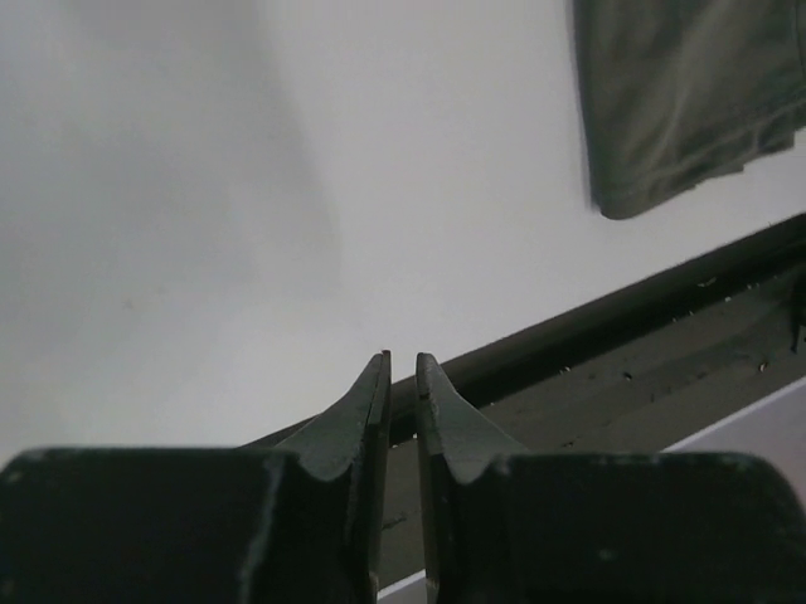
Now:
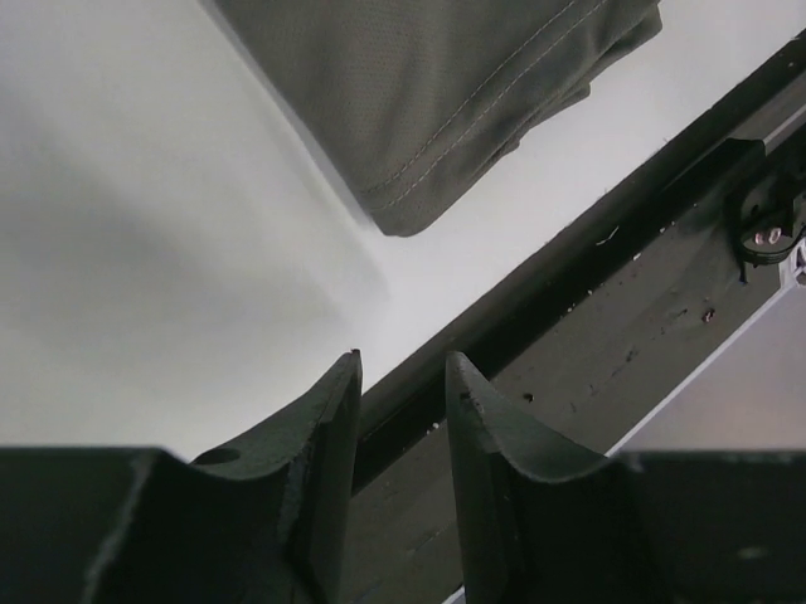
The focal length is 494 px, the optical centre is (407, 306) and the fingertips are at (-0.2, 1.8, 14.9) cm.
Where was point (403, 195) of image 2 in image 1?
[632, 193]
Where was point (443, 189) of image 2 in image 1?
[654, 197]
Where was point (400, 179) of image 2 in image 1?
[635, 183]
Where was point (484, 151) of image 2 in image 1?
[680, 183]
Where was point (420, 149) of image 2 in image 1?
[651, 169]
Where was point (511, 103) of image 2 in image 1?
[706, 160]
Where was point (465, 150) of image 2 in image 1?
[671, 179]
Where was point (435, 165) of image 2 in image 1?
[654, 181]
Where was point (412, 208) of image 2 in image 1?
[634, 202]
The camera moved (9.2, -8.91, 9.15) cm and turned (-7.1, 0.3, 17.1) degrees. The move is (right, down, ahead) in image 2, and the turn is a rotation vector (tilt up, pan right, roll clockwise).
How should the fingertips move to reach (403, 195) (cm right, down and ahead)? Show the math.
Same point in image 1: (632, 193)
Lens distortion: small
Without the rotation = (632, 193) rotated by (7.1, -0.3, -17.1) degrees = (585, 63)
Disparity in x = 585 - 403 = 182 px
Pixels from centre = 585 - 407 = 178 px
Depth = (focal length * move right - pixels from centre * move ahead) / disparity = (494 * 9.2 - 178 * 9.15) / 182 = (4544.8 - 1628.7) / 182 = 2916.1 / 182 = 16.0 cm
Right of the camera = (x - centre x) * depth / focal length = (403 - 407) * 16.0 / 494 = -0.1 cm
Down from the camera = (y - centre y) * depth / focal length = (195 - 306) * 16.0 / 494 = -3.6 cm
From the fingertips = (right, down, depth) - fingertips = (-0.1, -3.6, 16.0) - (-0.2, 1.8, 14.9) = (0.1, -5.4, 1.1) cm
If I closed now, would that point be between the fingertips? no
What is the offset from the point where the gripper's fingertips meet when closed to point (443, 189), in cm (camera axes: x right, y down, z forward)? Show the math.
Same point in image 1: (654, 197)
Lens distortion: small
Without the rotation = (654, 197) rotated by (7.1, -0.3, -17.1) degrees = (608, 60)
Disparity in x = 608 - 443 = 165 px
Pixels from centre = 608 - 407 = 201 px
Depth = (focal length * move right - pixels from centre * move ahead) / disparity = (494 * 9.2 - 201 * 9.15) / 165 = (4544.8 - 1839.15) / 165 = 2705.65 / 165 = 16.4 cm
Right of the camera = (x - centre x) * depth / focal length = (443 - 407) * 16.4 / 494 = 1.2 cm
Down from the camera = (y - centre y) * depth / focal length = (189 - 306) * 16.4 / 494 = -3.9 cm
From the fingertips = (right, down, depth) - fingertips = (1.2, -3.9, 16.4) - (-0.2, 1.8, 14.9) = (1.4, -5.7, 1.5) cm
If I closed now, would that point be between the fingertips? no
